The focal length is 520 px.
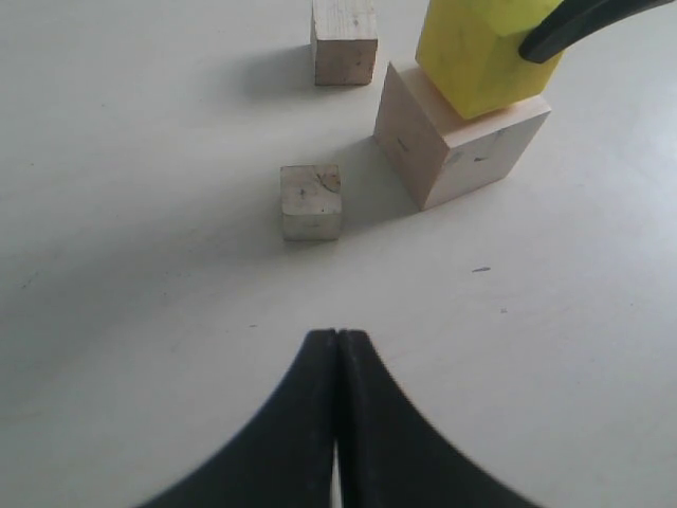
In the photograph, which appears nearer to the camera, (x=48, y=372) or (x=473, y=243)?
(x=48, y=372)

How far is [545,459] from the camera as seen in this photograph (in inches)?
12.44

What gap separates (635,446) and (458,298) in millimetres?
136

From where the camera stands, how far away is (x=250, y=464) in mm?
67

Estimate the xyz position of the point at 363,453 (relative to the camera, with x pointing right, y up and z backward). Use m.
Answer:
(0.004, -0.030, -0.071)

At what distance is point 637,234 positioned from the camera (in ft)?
1.296

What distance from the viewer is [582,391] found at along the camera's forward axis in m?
0.337

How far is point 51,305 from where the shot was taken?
339mm

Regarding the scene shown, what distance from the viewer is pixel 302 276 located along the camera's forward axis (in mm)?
360

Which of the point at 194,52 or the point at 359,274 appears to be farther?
the point at 194,52

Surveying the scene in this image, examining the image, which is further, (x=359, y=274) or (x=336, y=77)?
(x=336, y=77)

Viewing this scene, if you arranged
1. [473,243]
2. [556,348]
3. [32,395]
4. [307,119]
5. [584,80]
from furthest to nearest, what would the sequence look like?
[584,80], [307,119], [473,243], [556,348], [32,395]

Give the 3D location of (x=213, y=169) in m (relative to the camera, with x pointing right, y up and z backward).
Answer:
(-0.093, 0.046, -0.396)

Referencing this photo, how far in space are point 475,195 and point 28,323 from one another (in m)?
0.322

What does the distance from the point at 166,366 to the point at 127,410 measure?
0.032m

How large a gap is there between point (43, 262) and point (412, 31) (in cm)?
35.9

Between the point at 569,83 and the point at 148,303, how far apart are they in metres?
0.393

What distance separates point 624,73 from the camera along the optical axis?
18.65 inches

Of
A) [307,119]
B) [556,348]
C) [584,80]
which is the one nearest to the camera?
[556,348]

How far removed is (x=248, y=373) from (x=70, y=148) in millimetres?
220

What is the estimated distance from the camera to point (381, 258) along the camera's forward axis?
0.371 meters

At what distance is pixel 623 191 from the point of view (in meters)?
0.413

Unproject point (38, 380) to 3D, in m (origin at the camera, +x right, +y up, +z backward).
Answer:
(-0.180, -0.090, -0.317)
